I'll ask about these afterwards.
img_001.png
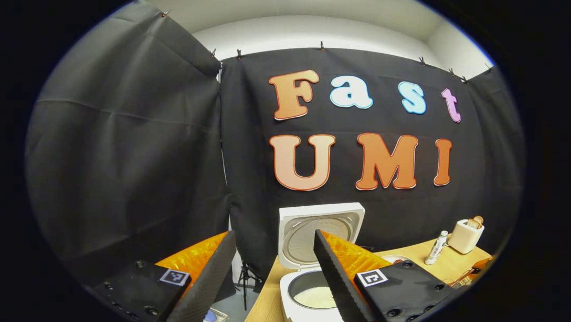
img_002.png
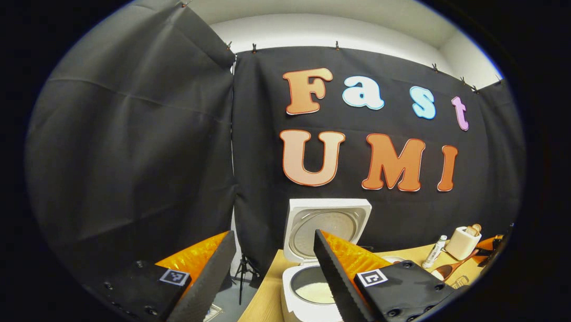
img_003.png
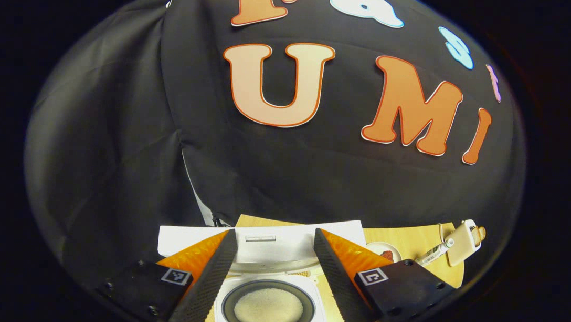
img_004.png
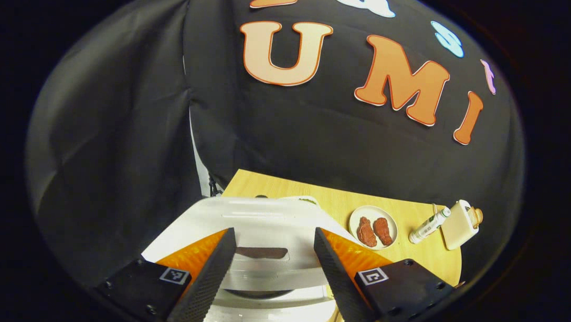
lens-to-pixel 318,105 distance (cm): 57
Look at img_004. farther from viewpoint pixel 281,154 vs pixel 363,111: pixel 281,154
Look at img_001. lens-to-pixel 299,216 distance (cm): 38
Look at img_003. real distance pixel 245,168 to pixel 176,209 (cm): 42
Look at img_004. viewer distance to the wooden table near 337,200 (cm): 63
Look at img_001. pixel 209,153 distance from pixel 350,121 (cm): 76
